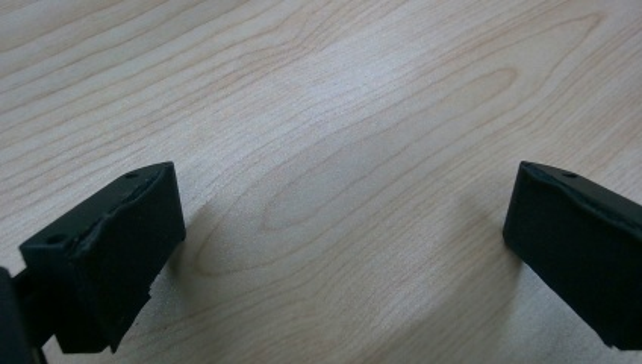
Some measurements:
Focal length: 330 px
Q: Estimate the distance that separates point (506, 329) and the table located at (341, 99). In millimeters, please. A rough figure will do.
A: ~84 mm
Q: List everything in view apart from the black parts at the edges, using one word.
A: Table
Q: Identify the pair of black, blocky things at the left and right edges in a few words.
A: The gripper's fingers
Q: What is the distance between the camera and the table located at (341, 99), in millimeters? A rough figure will do.
A: It's roughly 113 mm from the lens.
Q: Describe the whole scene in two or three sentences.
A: A pale wood-grain tabletop fills the view, with nothing resting on it between the gripper's fingers. The two black, blocky fingers reach in from the left and right edges and cast soft shadows on the surface.
